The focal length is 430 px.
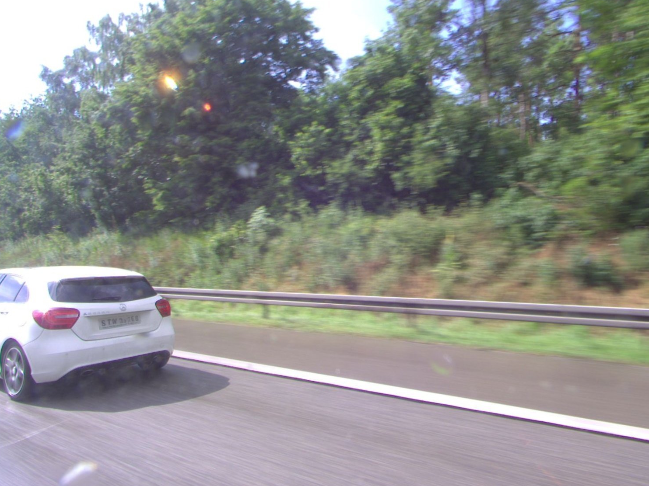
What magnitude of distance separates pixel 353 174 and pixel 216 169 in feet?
25.8

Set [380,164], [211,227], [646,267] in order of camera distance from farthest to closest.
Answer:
[211,227], [380,164], [646,267]

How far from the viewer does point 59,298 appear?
4.72 meters

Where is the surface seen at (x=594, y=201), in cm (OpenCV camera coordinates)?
(719, -107, 1104)

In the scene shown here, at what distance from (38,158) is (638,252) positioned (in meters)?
41.6

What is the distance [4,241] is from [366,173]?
32.6 meters

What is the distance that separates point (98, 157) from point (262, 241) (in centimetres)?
1655

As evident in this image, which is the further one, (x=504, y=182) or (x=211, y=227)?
(x=211, y=227)

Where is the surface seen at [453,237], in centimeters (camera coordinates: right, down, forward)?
(389, -17, 1270)

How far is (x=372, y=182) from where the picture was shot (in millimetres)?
17470

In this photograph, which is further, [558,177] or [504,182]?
[504,182]

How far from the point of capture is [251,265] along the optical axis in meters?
16.1

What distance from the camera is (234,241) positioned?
59.2ft

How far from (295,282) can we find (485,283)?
6.09m

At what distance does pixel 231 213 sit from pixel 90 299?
17577mm

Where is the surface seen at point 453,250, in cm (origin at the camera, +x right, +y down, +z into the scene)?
(362, 21, 1184)

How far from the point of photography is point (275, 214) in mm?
19768

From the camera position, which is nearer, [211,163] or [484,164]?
[484,164]

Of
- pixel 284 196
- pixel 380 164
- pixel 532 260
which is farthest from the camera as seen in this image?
pixel 284 196

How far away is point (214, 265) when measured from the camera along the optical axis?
55.4 feet

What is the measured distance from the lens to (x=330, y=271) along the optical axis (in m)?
14.0

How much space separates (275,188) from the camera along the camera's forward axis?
20970 millimetres

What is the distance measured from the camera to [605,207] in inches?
445
